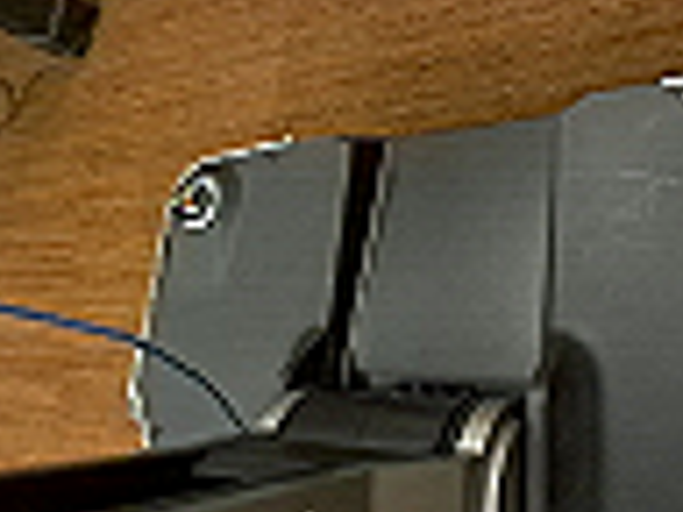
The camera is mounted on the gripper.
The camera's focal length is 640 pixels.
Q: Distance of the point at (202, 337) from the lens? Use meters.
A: I'd say 0.634 meters.
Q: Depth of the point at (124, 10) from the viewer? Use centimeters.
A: That's 121.1 centimeters.
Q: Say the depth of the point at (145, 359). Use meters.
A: Around 0.668 meters.
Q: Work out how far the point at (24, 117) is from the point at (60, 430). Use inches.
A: Estimated: 23.7 inches.
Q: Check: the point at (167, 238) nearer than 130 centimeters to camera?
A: Yes
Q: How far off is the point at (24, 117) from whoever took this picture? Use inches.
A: Estimated at 52.3 inches.
